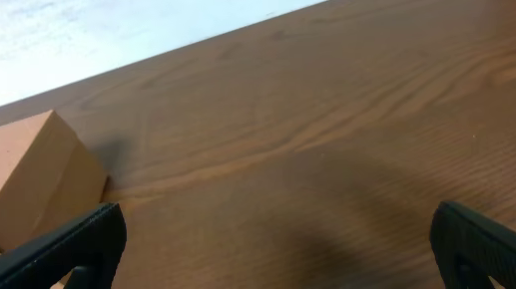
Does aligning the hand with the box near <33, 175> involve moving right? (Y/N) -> N
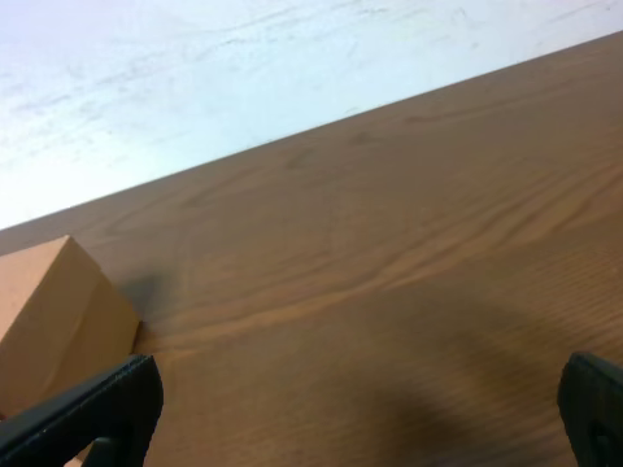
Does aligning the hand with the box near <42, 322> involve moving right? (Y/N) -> N
